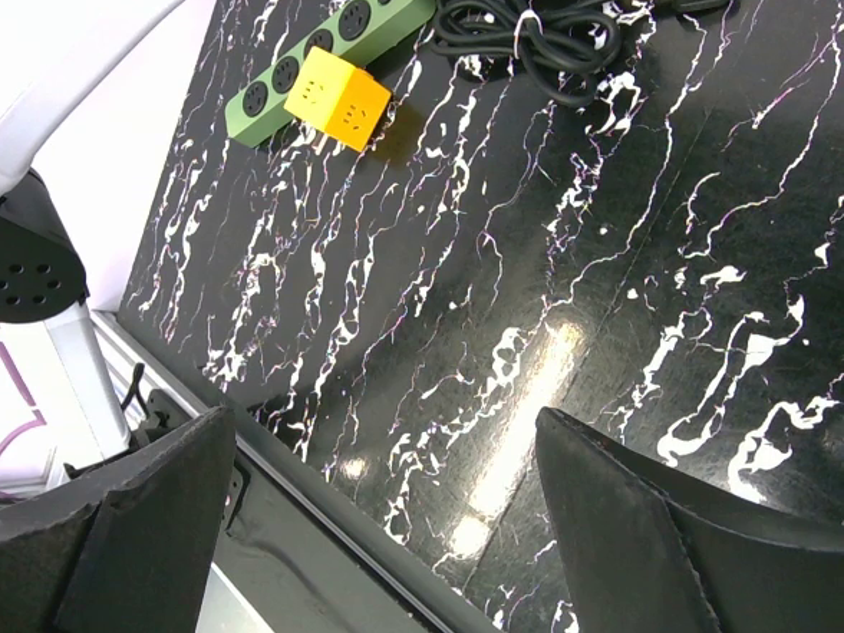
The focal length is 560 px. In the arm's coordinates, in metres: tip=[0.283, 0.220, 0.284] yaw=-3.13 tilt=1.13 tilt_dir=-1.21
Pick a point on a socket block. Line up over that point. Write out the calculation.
Socket block: at (371, 25)
Where the gripper would land: (632, 423)
Error right in the image ≈ -0.180 m
Error up in the image ≈ 0.345 m
Image right, in the arm's axes = (cos(yaw), sin(yaw)) = (cos(-3.13), sin(-3.13)) = (-1.000, -0.012)
Image up, in the arm's axes = (-sin(yaw), cos(yaw)) = (0.012, -1.000)
Move = error right · image right + error up · image up = -0.180 · (-1.000, -0.012) + 0.345 · (0.012, -1.000) = (0.184, -0.343) m
New position = tip + move = (0.283, 0.220) + (0.184, -0.343) = (0.467, -0.123) m
Length of the move = √(0.184² + (-0.343)²) = 0.389 m
Lined up before the move (within 0.02 m)? 0.389 ≥ 0.02, so no
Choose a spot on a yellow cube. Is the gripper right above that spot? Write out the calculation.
Yellow cube: at (335, 95)
Where the gripper would land: (632, 423)
Error right in the image ≈ -0.199 m
Error up in the image ≈ 0.272 m
Image right, in the arm's axes = (cos(yaw), sin(yaw)) = (cos(-3.13), sin(-3.13)) = (-1.000, -0.012)
Image up, in the arm's axes = (-sin(yaw), cos(yaw)) = (0.012, -1.000)
Move = error right · image right + error up · image up = -0.199 · (-1.000, -0.012) + 0.272 · (0.012, -1.000) = (0.202, -0.270) m
New position = tip + move = (0.283, 0.220) + (0.202, -0.270) = (0.485, -0.050) m
Length of the move = √(0.202² + (-0.270)²) = 0.337 m
Lined up (within 0.02 m)? 0.337 ≥ 0.02, so no
